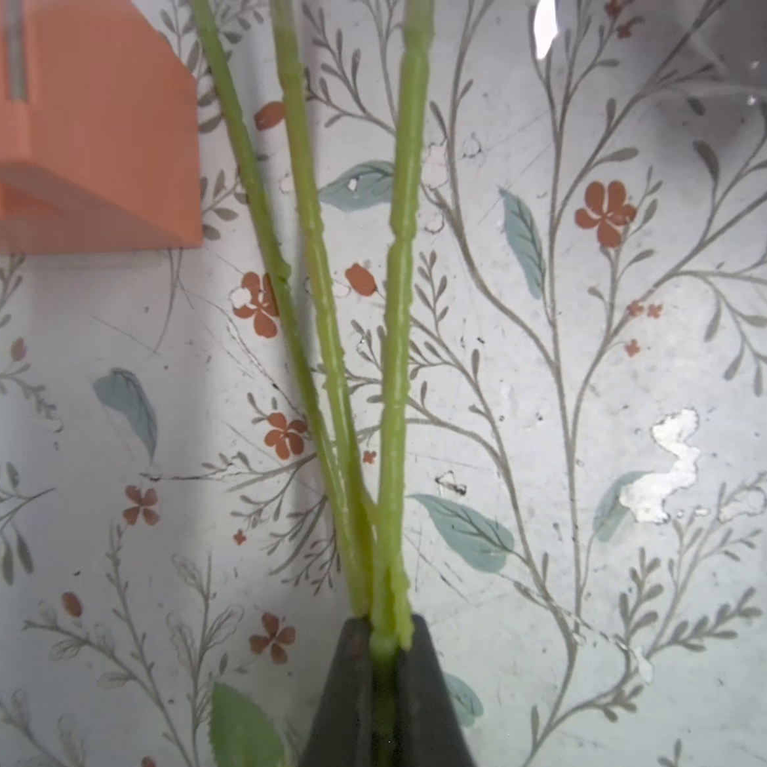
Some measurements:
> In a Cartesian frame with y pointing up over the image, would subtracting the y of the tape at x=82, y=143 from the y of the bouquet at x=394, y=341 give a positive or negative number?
negative
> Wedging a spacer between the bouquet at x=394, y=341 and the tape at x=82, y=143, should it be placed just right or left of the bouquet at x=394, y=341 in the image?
left
